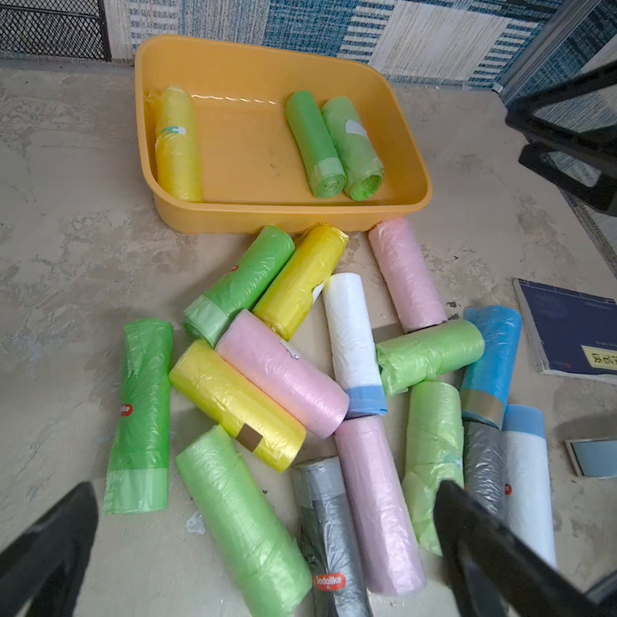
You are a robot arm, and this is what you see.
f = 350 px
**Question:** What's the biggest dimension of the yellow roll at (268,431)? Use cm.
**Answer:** 12.7

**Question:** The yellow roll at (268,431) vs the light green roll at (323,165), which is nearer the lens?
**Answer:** yellow roll

